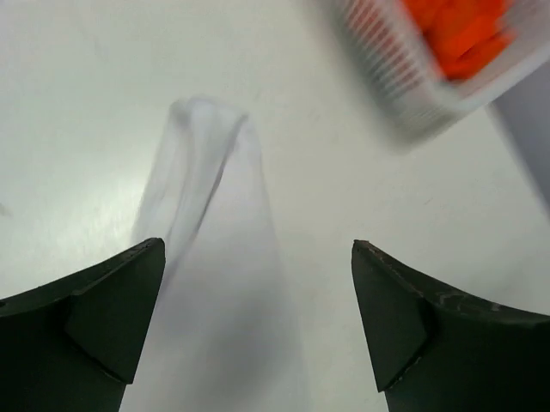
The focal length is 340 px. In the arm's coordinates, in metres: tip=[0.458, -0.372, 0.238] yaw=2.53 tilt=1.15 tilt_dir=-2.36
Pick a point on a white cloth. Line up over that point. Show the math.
White cloth: at (222, 349)
Spot straight below the gripper: (191, 269)
Offset right in the picture ≈ 0.035 m
Offset up in the picture ≈ -0.077 m
Picture right, in the arm's axes = (cos(yaw), sin(yaw)) = (cos(2.53), sin(2.53)) = (-0.819, 0.574)
Picture up, in the arm's axes = (-sin(yaw), cos(yaw)) = (-0.574, -0.819)
Move = offset right * picture right + offset up * picture up = 0.035 * (-0.819, 0.574) + (-0.077) * (-0.574, -0.819) = (0.016, 0.083) m
Goal = tip + move = (0.458, -0.372) + (0.016, 0.083) = (0.474, -0.289) m
Length of the move = sqrt(0.016^2 + 0.083^2) = 0.085 m
Lined up already (within 0.02 m)? 0.085 >= 0.02, so no
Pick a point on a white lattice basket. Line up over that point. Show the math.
White lattice basket: at (392, 53)
Spot straight below the gripper: (191, 269)
Offset right in the picture ≈ 0.193 m
Offset up in the picture ≈ 0.234 m
Picture right, in the arm's axes = (cos(yaw), sin(yaw)) = (cos(2.53), sin(2.53)) = (-0.819, 0.574)
Picture up, in the arm's axes = (-sin(yaw), cos(yaw)) = (-0.574, -0.819)
Move = offset right * picture right + offset up * picture up = 0.193 * (-0.819, 0.574) + 0.234 * (-0.574, -0.819) = (-0.292, -0.081) m
Goal = tip + move = (0.458, -0.372) + (-0.292, -0.081) = (0.166, -0.453) m
Length of the move = sqrt((-0.292)^2 + (-0.081)^2) = 0.303 m
Lined up already (within 0.02 m)? 0.303 >= 0.02, so no
